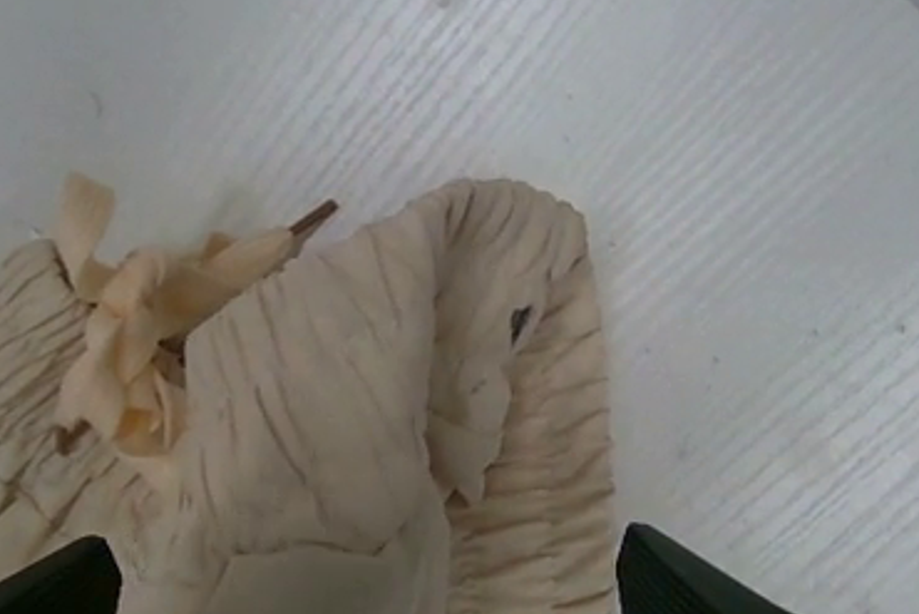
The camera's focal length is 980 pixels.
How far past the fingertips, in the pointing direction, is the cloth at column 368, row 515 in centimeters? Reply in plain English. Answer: Only counting the approach direction, the cloth at column 368, row 515 is forward of the fingertip plane by 0.6 cm.
